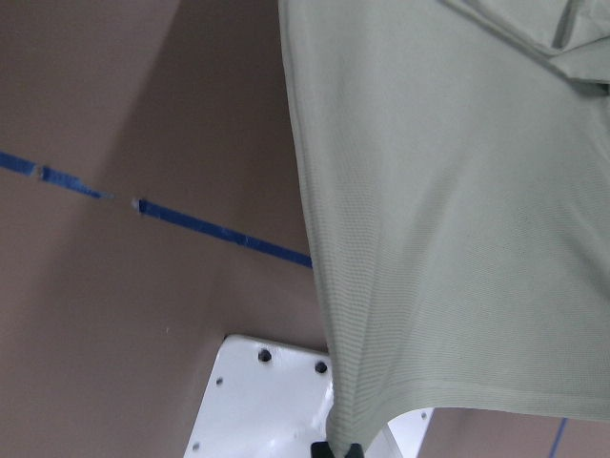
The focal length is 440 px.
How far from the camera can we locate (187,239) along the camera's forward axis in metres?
0.358

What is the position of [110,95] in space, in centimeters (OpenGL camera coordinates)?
(-14.2, 9.9, -32.2)

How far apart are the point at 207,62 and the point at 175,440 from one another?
1.017 feet

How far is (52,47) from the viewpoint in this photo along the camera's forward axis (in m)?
0.303

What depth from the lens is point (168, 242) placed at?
0.353m

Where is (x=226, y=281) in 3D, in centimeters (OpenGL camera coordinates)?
(-6.7, -4.2, -37.4)

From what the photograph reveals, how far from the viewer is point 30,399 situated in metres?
0.319

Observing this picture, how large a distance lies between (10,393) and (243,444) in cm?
17.8

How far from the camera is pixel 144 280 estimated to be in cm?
34.8

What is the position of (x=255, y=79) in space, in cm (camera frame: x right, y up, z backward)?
(-4.1, 12.5, -36.5)

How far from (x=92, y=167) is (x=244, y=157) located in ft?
0.378

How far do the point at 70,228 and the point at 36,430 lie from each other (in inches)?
5.95

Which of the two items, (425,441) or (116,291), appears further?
(425,441)

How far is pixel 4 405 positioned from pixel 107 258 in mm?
124

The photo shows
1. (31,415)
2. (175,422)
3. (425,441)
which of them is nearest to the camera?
(31,415)

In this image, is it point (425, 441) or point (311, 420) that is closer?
point (311, 420)

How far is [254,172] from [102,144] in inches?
4.65

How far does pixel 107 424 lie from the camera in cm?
34.7

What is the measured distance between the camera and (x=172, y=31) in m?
0.334

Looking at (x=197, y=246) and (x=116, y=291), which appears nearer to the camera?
(x=116, y=291)

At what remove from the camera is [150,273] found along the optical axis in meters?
0.350

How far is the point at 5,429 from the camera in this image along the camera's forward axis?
31.4cm

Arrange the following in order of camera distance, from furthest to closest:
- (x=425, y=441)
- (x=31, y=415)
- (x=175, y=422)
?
1. (x=425, y=441)
2. (x=175, y=422)
3. (x=31, y=415)
